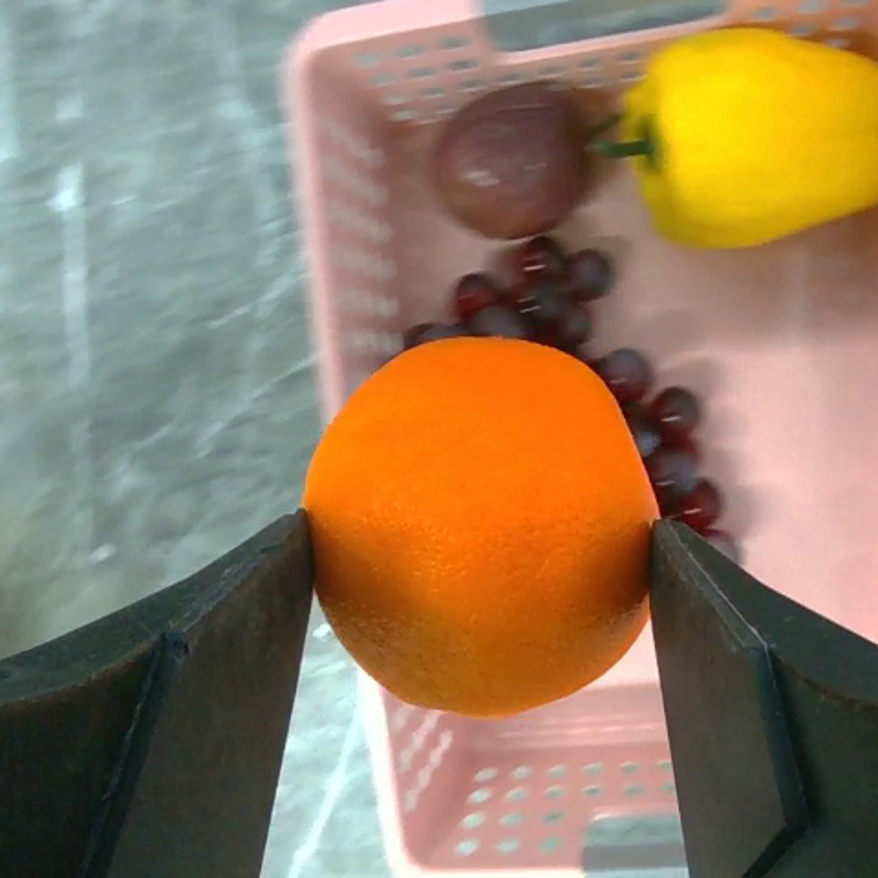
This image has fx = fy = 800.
the brown ball at column 511, row 150 or the round orange fruit in front - the round orange fruit
distance camera to the pink basket - 31.7 centimetres
the brown ball at column 511, row 150 breadth - 5.6 centimetres
